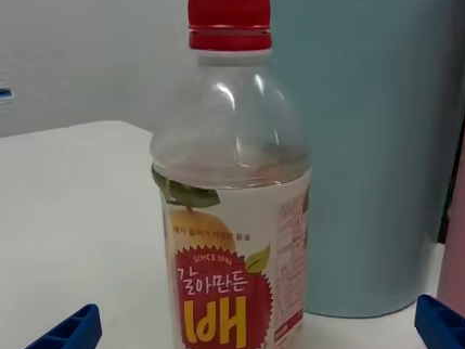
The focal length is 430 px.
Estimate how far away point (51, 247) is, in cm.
38.9
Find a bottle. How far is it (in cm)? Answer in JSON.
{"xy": [232, 172], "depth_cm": 15.2}
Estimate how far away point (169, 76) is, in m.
1.49
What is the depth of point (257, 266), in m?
0.17
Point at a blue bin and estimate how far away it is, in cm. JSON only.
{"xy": [379, 81], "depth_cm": 23.1}
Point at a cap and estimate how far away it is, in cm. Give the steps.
Position in the image: (239, 16)
Edges: (189, 16), (269, 16)
Size in the image = 269 − 189 = 80 px
Actual size ≈ 2.9 cm
Depth = focal length × actual size / size in the image = 430 × 2.9 / 80 = 15.6 cm
